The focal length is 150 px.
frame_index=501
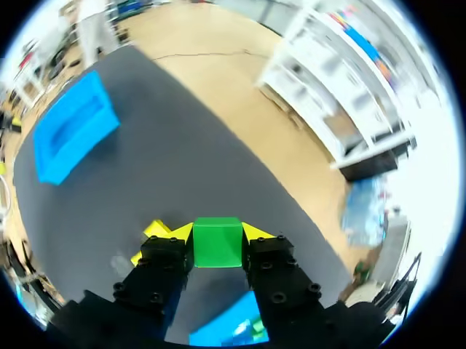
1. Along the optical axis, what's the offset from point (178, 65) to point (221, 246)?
-111.5 centimeters.
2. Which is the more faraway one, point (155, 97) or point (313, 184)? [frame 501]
Point (313, 184).
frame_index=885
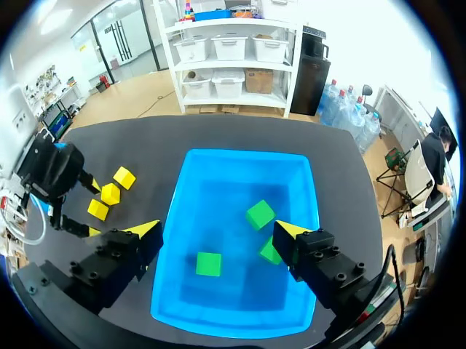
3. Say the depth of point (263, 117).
35.4 centimeters.
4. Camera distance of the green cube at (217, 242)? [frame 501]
9.8 centimeters.
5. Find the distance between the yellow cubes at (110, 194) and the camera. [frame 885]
23.1 centimeters.
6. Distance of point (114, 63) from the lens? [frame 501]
29.0 centimeters.
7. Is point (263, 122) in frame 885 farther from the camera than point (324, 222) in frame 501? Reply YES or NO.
NO.
